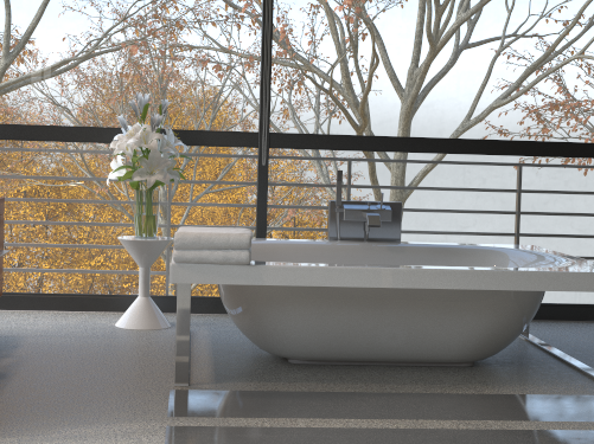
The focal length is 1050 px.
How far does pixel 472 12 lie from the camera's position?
1879cm

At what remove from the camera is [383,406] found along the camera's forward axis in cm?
408

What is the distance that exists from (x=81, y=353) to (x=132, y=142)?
121 cm

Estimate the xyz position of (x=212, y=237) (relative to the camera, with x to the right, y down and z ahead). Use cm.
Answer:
(-34, 6, 426)

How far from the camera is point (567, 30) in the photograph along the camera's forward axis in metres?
19.1

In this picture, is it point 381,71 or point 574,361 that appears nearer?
point 574,361

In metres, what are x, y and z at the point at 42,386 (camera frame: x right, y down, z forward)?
(-1.02, 0.66, 4.21)

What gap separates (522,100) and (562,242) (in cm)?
113

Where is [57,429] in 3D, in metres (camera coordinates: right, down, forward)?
(-0.82, 0.71, 3.59)

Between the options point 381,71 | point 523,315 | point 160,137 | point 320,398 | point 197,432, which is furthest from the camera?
point 381,71

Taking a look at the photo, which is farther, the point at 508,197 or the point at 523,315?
the point at 508,197

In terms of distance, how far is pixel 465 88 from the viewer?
7983 mm

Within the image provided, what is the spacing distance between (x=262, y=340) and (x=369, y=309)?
52 cm

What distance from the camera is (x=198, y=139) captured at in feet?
20.1

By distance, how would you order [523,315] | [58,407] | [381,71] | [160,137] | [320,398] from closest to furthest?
[58,407] < [320,398] < [523,315] < [160,137] < [381,71]

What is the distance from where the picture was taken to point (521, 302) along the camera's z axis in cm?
470

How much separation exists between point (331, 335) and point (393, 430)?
978 millimetres

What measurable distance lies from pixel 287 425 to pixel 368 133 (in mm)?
15642

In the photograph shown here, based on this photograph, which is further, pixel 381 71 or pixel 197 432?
pixel 381 71

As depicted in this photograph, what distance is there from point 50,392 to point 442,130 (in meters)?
4.56

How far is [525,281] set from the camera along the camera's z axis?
441 centimetres

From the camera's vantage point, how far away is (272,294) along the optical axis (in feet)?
15.0

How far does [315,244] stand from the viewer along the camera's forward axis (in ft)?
18.0
